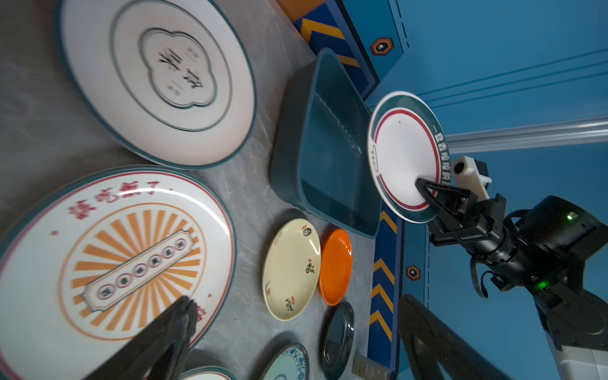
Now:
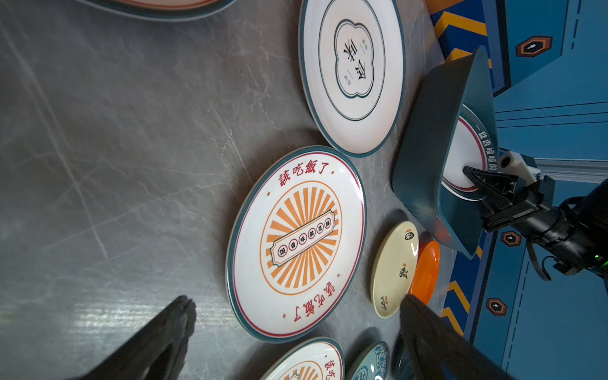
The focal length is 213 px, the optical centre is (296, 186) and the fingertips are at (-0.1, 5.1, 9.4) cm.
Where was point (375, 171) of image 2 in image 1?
[246, 177]
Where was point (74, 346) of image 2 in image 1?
out of view
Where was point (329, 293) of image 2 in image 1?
[199, 317]
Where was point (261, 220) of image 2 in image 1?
[50, 265]
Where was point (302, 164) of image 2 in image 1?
[110, 189]
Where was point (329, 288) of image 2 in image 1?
[198, 312]
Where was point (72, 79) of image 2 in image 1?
out of view
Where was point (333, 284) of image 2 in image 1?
[203, 307]
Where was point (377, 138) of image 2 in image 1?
[231, 146]
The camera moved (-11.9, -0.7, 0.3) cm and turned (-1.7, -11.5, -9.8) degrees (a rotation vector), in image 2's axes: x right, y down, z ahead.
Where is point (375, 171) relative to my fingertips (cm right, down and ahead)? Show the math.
In image 1: (246, 177)
Lens distortion: small
With the camera's turn undone = (246, 177) rotated by (1.7, 11.5, 9.8) degrees = (292, 166)
Disparity in x = 292 - 375 = -83 px
Pixels from centre = 292 - 296 = -4 px
Depth = (focal length · move right - pixels from centre · move ahead) / disparity = (213 · (-11.9) - (-4) · 0.3) / (-83) = (-2534.7 - (-1.2)) / (-83) = -2533.5 / (-83) = 30.5 cm
Right of the camera = (x - centre x) · depth / focal length = (375 - 296) · 30.5 / 213 = 11.3 cm
Down from the camera = (y - centre y) · depth / focal length = (171 - 186) · 30.5 / 213 = -2.1 cm
Offset = (right, down, depth) - fingertips = (11.3, -2.1, 30.5) - (-0.1, 5.1, 9.4) = (11.4, -7.2, 21.1) cm
Between the fingers? no
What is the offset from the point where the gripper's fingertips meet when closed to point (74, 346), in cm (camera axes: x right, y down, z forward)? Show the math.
In image 1: out of view, so can't triangulate
Depth ≈ 12.1 cm
Right of the camera ≈ -12.6 cm
Down from the camera ≈ 8.5 cm
Offset = (right, down, depth) - fingertips = (-12.6, 8.5, 12.1) - (-0.1, 5.1, 9.4) = (-12.5, 3.4, 2.7) cm
Between the fingers? no
